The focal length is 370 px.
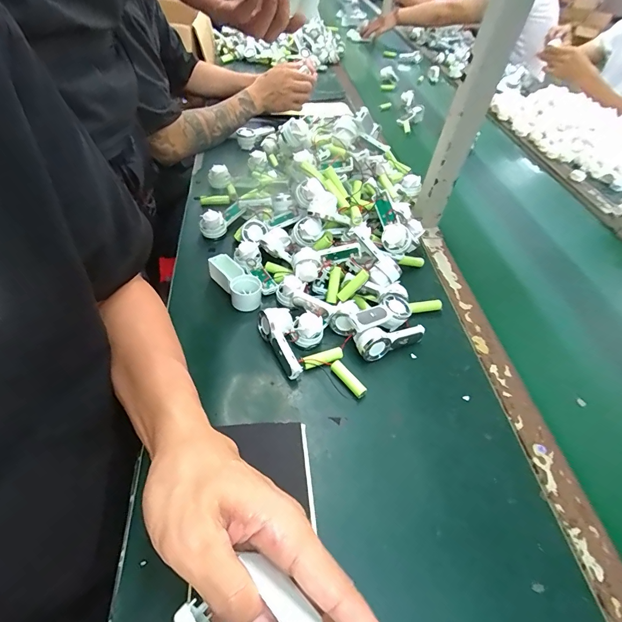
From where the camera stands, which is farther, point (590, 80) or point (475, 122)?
point (590, 80)

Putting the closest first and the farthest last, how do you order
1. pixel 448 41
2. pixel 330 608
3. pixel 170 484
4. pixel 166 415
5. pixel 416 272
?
pixel 330 608, pixel 170 484, pixel 166 415, pixel 416 272, pixel 448 41

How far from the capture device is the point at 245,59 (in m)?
1.43

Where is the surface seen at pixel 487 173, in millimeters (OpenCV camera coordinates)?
(500, -388, 1047)

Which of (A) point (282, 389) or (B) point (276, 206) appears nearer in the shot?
(A) point (282, 389)

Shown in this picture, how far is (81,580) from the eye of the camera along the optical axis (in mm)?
287

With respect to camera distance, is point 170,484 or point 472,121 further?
point 472,121

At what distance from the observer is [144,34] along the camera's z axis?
688 mm

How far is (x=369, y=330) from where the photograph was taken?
454mm

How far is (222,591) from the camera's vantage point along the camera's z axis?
0.17 metres

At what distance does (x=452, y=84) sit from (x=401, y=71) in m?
0.34

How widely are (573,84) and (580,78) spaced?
0.05 metres

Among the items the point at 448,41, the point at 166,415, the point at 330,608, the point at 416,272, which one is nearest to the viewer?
the point at 330,608

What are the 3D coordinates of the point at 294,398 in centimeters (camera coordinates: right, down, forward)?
(-1.9, 10.0, 42.3)

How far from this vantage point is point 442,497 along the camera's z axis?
365 mm

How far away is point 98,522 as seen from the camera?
0.30m

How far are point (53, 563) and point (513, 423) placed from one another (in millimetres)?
454

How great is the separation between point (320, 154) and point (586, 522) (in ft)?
1.91

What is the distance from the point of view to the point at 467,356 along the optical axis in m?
0.49

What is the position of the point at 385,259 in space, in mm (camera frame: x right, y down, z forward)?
(104, -72, 516)

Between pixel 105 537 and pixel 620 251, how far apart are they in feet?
3.03

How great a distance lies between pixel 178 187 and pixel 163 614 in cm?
90.7

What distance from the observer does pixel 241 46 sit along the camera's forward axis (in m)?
1.44
